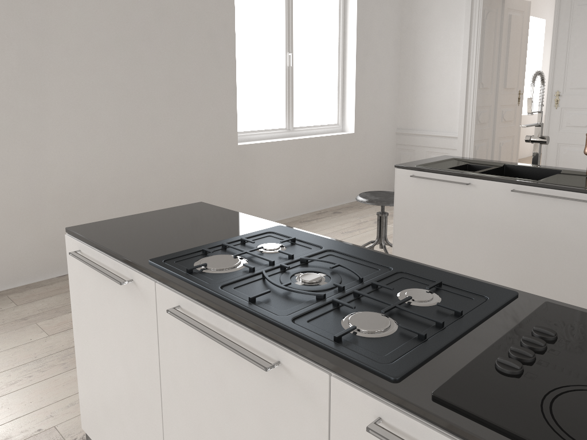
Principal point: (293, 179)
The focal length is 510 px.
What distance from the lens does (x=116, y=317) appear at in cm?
156

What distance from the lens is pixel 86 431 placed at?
1.88 meters

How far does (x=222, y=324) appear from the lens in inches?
45.0

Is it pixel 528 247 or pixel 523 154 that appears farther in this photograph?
pixel 523 154

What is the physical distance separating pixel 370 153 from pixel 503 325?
5248mm

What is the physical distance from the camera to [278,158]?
517 centimetres

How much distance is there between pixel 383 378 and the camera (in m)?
0.87

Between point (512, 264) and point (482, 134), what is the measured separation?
3.67 meters

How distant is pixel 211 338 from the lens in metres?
1.11

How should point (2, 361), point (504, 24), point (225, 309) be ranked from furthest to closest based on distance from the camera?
point (504, 24)
point (2, 361)
point (225, 309)

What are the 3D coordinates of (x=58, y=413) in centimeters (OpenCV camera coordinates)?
(-100, 100, 217)

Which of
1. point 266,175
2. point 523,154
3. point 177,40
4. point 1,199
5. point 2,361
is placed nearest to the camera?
point 2,361

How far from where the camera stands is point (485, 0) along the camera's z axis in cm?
572

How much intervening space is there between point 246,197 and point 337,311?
3850 millimetres

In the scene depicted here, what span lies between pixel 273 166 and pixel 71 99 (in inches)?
82.1

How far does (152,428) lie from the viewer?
147 cm

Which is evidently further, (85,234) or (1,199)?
(1,199)

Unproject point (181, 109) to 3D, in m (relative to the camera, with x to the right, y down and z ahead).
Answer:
(-0.95, -0.60, 4.29)

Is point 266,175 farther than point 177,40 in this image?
Yes

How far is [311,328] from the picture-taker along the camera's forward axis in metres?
1.04

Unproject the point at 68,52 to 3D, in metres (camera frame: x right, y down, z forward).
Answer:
(-1.59, -0.90, 3.59)

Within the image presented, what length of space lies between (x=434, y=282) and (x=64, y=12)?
332 centimetres

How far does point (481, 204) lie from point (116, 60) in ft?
9.18
